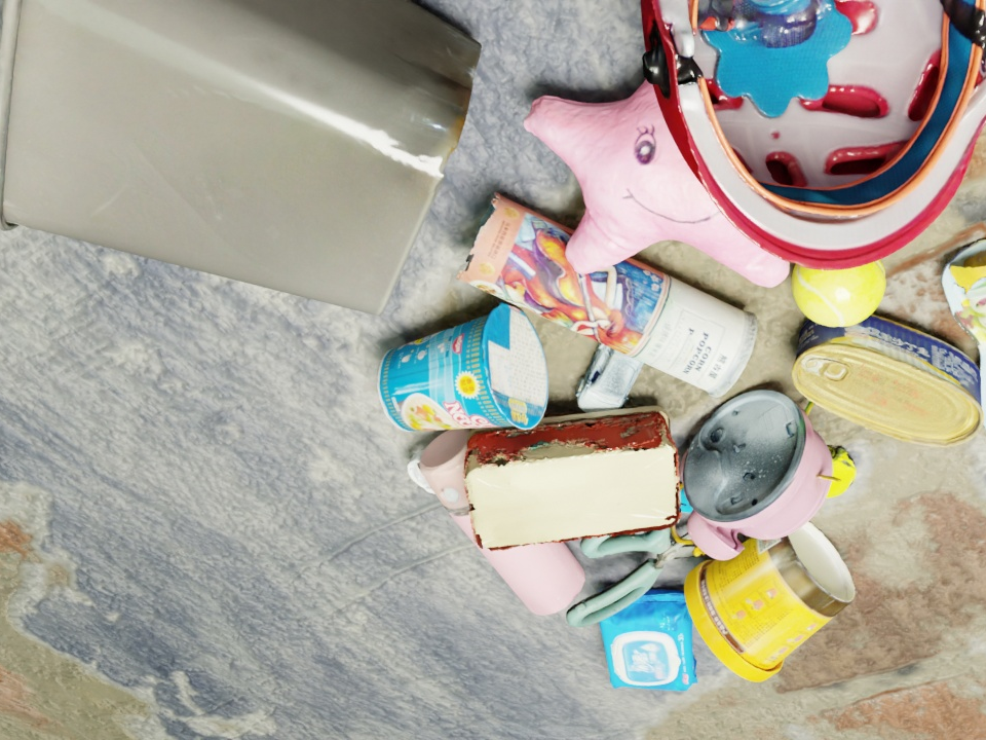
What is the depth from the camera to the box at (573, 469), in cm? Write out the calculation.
Edge pixels: (465, 490), (677, 465)
True size across the line of sight ≈ 17.0 cm
Size in the image = √((677 − 465)² + (490 − 465)²) = 213 px
Focal length ≈ 940 px
Depth = focal length × true size ÷ size in the image = 940 × 17.0 ÷ 213 = 75.0 cm
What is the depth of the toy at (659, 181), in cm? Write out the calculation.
Edge pixels: (533, 102), (787, 275)
True size across the line of sight ≈ 20.1 cm
Size in the image = √((787 − 533)² + (275 − 102)²) = 307 px
Depth = focal length × true size ÷ size in the image = 940 × 20.1 ÷ 307 = 61.5 cm
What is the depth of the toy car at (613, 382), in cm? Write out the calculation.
Edge pixels: (616, 351), (586, 411)
True size across the line of sight ≈ 5.5 cm
Size in the image = √((616 − 586)² + (411 − 351)²) = 67 px
Depth = focal length × true size ÷ size in the image = 940 × 5.5 ÷ 67 = 77.2 cm
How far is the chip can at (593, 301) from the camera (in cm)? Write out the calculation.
Edge pixels: (477, 234), (747, 365)
True size across the line of sight ≈ 22.1 cm
Size in the image = √((747 − 477)² + (365 − 234)²) = 300 px
Depth = focal length × true size ÷ size in the image = 940 × 22.1 ÷ 300 = 69.2 cm
